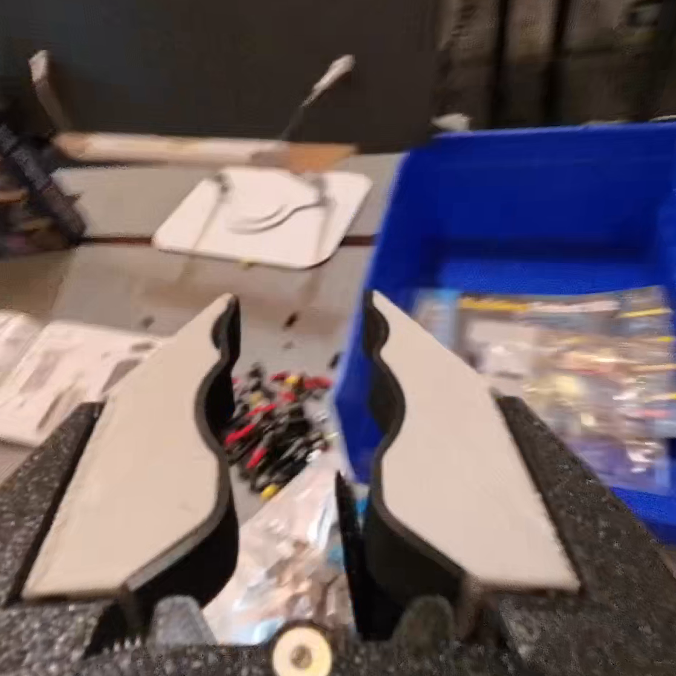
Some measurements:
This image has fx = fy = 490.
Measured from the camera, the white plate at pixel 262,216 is 21.7 inches away.
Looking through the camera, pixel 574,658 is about 2.2 inches away.
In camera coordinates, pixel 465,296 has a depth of 16.8 inches.
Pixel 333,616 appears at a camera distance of 10.3 inches.
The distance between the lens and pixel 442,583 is 2.6 inches.
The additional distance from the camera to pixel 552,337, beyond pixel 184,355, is 11.1 inches.
